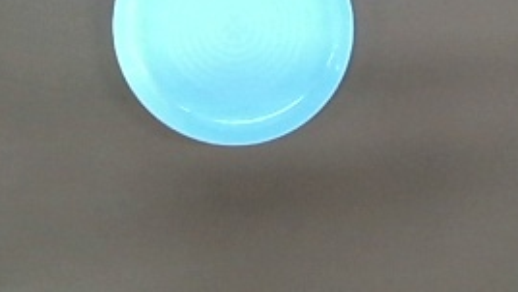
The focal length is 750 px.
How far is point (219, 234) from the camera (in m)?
0.63
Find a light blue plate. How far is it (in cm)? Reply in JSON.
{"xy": [234, 6], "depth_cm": 58.4}
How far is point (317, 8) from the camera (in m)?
0.58
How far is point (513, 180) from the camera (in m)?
0.63
